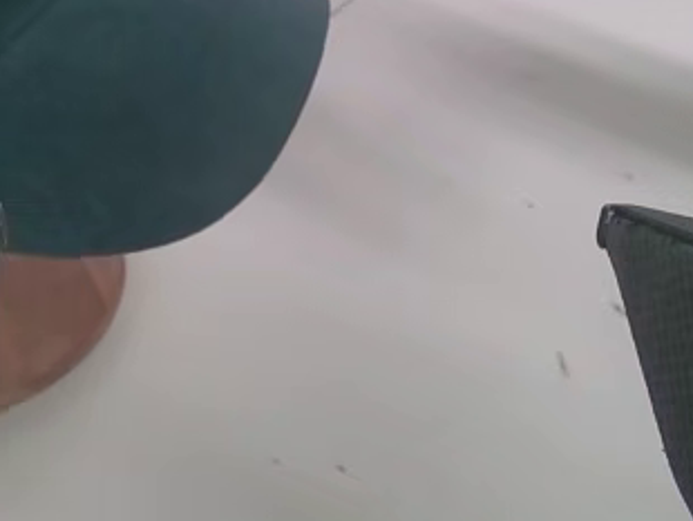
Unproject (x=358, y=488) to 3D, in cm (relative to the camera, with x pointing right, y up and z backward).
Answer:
(0.3, -8.1, -33.0)

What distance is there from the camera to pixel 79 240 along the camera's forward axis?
22.1 cm

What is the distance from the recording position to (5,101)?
0.22m

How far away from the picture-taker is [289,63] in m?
0.25

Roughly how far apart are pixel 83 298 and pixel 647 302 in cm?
30.2

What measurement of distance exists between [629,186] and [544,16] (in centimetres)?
13.3

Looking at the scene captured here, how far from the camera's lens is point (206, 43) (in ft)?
0.81

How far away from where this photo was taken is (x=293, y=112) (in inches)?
9.70

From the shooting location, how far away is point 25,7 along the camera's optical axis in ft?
0.73

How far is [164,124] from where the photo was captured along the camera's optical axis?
23.2 centimetres

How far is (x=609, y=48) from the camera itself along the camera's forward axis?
502 millimetres

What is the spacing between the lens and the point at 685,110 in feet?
1.55

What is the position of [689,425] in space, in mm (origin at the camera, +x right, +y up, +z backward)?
(33, -16, -93)

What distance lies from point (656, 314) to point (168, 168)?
0.15 metres

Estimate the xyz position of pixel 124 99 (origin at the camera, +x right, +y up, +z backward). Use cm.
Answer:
(-6.0, 4.3, -23.0)
